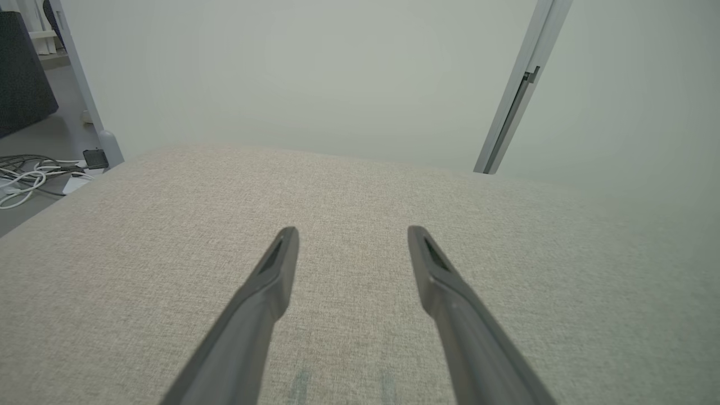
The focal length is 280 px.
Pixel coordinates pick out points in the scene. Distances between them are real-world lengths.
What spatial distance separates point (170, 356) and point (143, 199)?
0.606 feet

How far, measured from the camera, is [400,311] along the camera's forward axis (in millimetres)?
191

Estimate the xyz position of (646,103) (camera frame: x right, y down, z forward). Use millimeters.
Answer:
(617, -197, 562)

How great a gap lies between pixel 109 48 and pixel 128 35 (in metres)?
0.056

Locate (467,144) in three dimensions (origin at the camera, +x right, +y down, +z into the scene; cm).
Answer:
(25.2, -11.7, 64.3)

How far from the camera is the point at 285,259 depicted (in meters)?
0.089

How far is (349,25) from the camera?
1.700 feet

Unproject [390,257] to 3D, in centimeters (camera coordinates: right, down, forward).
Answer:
(2.7, 5.2, 23.1)

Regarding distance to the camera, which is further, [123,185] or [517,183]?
[517,183]

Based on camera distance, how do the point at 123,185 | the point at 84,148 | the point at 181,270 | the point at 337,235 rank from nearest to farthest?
1. the point at 181,270
2. the point at 337,235
3. the point at 123,185
4. the point at 84,148

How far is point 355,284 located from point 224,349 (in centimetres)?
15.0

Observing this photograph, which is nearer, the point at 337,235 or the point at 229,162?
the point at 337,235

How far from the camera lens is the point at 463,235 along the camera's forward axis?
0.866 feet

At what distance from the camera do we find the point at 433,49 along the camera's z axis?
537 millimetres

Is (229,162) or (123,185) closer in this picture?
(123,185)

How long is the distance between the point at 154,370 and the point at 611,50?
0.811 meters

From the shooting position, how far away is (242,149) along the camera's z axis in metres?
0.412

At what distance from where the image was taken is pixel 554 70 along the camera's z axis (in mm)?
552

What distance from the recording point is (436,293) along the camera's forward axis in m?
0.076

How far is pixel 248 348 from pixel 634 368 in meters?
0.244

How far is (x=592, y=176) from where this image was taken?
66.2cm

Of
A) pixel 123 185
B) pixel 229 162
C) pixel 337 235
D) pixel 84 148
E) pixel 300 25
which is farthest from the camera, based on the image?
pixel 84 148

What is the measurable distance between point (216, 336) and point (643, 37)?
80.5 centimetres
